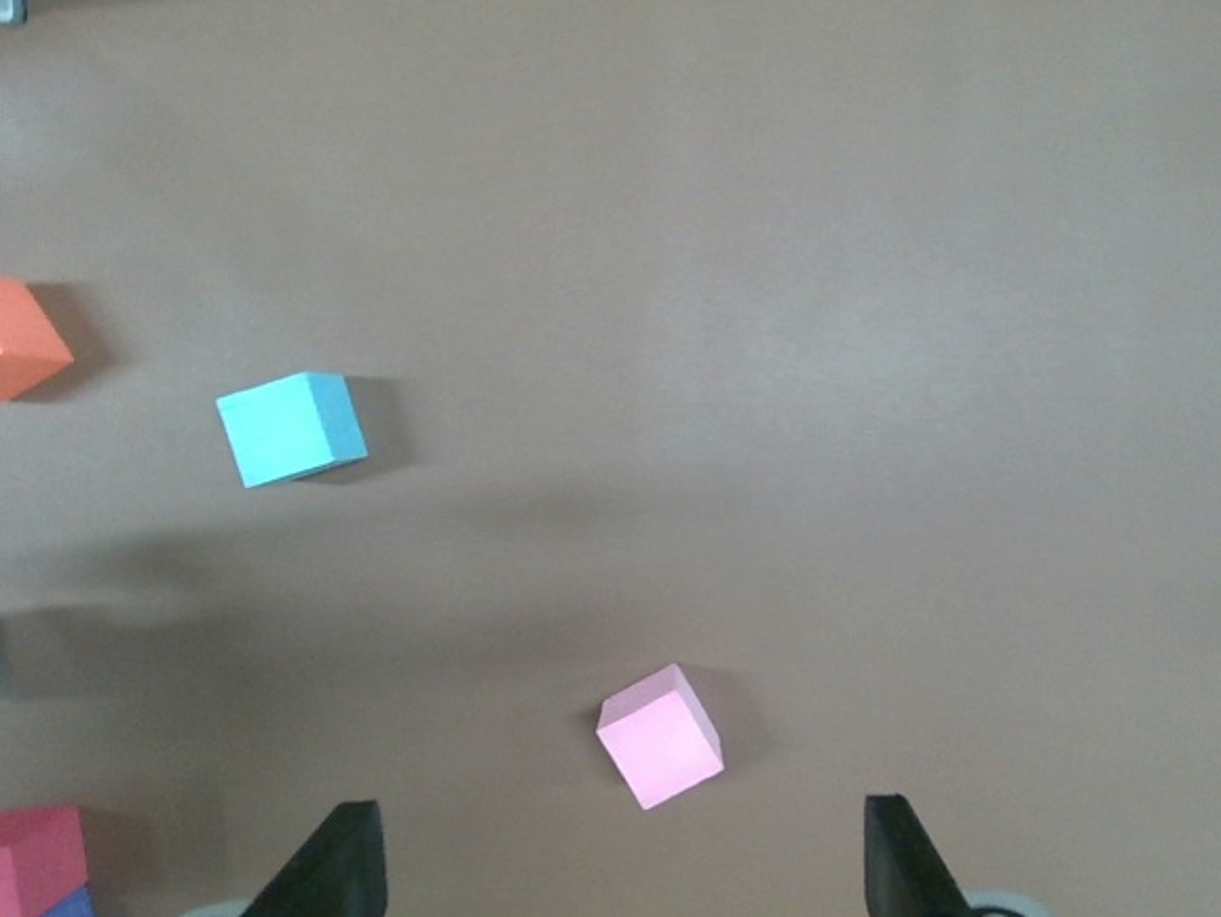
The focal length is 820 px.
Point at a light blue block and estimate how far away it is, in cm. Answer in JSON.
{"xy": [290, 427], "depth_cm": 50.8}
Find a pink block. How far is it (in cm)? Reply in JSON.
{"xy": [662, 736], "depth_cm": 51.8}
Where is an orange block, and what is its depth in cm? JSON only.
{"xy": [30, 339], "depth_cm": 52.8}
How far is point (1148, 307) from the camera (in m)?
0.55
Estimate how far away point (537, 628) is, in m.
0.58
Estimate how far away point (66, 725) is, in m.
0.60
